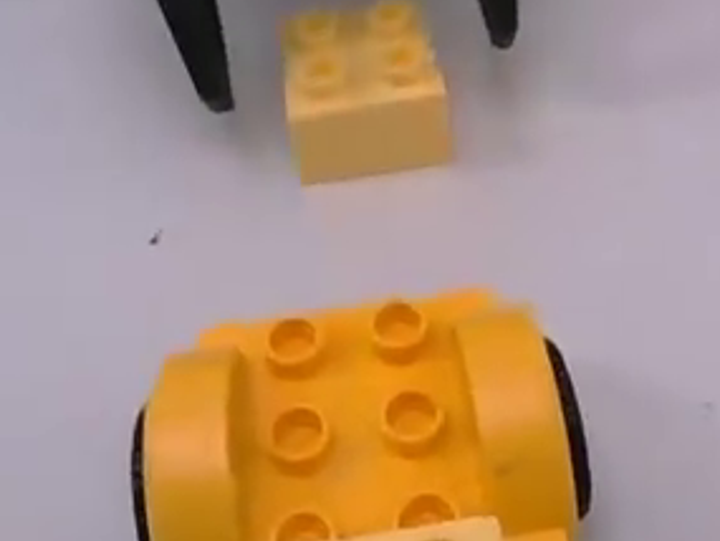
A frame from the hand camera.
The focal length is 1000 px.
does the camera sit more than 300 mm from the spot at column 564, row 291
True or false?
False
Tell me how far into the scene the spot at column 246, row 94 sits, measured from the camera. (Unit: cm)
23.1 cm
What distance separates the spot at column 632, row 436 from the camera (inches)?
6.3 in
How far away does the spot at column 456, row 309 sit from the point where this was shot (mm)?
155 mm
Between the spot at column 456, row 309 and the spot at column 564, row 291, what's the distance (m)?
0.035 m
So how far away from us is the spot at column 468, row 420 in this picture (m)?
0.142 m
